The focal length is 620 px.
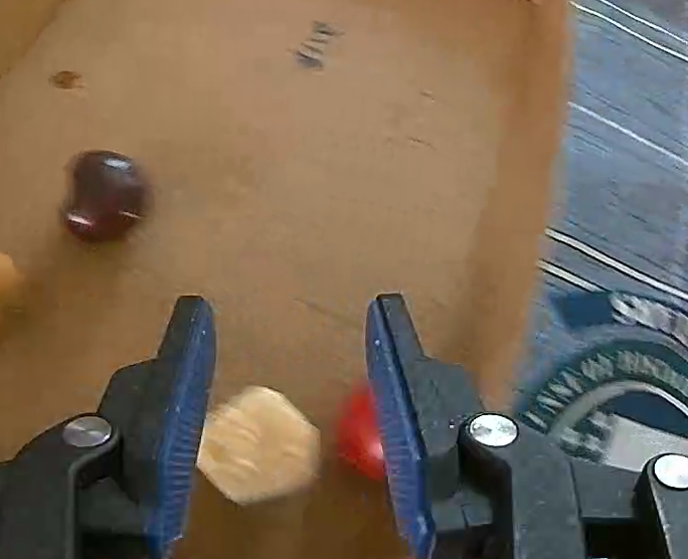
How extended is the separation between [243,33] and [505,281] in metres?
0.141

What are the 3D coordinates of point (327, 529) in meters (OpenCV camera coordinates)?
(-0.004, 0.077, 0.180)

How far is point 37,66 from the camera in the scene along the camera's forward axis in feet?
0.683

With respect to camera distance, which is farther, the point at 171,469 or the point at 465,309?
the point at 465,309

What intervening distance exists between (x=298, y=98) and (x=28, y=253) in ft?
0.376

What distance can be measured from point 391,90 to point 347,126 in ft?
0.088

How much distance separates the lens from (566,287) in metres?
0.228

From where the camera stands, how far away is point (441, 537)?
2.92 inches

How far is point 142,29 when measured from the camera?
0.224m

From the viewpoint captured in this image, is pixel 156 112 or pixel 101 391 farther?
pixel 156 112

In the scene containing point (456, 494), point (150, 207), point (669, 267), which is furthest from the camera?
point (669, 267)

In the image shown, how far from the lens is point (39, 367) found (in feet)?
0.575

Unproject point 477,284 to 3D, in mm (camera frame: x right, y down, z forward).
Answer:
(47, 3, 216)

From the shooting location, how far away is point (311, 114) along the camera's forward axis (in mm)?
226

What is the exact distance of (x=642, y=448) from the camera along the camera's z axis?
210mm

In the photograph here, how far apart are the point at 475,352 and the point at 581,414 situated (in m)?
0.053

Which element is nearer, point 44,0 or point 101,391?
point 101,391

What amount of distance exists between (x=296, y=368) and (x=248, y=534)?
0.055m

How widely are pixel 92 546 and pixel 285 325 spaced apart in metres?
0.130

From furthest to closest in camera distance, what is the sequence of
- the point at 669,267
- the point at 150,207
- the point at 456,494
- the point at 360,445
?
the point at 669,267 → the point at 150,207 → the point at 360,445 → the point at 456,494

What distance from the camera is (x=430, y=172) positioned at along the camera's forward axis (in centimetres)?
22.9

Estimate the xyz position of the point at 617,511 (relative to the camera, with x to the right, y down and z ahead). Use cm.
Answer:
(3.7, 3.3, 7.5)

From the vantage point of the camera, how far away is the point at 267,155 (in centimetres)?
21.7
